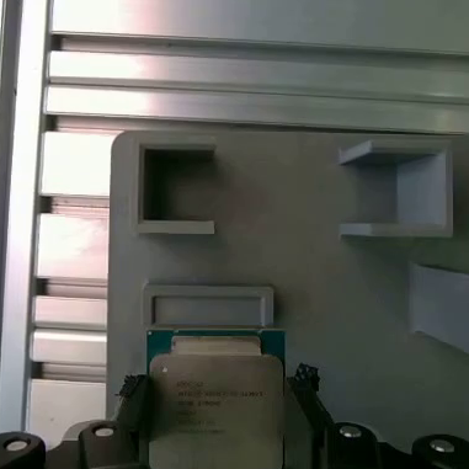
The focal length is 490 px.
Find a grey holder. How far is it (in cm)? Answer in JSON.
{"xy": [405, 193], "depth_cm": 22.0}
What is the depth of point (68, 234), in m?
0.236
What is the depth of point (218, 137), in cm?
23.1
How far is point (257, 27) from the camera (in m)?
0.237
